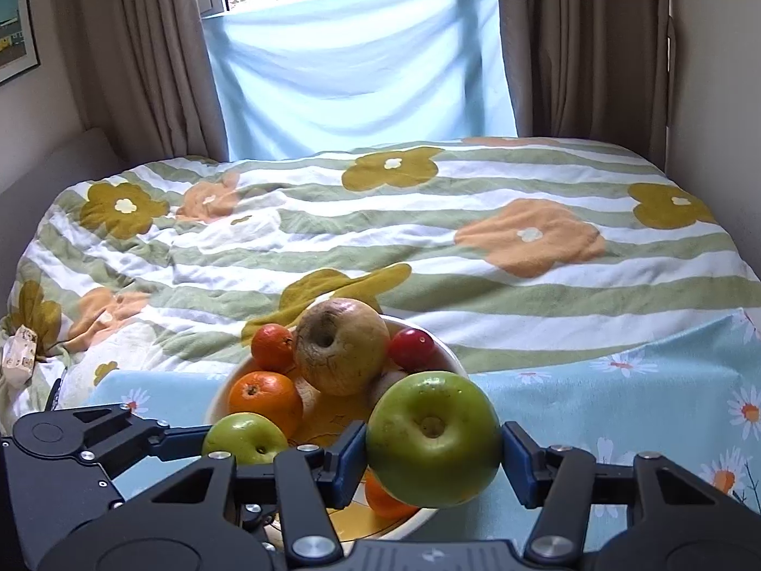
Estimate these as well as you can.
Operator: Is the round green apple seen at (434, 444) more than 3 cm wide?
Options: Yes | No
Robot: Yes
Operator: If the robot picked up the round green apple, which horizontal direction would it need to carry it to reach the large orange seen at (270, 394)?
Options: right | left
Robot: left
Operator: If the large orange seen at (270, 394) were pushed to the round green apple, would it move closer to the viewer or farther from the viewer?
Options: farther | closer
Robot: closer
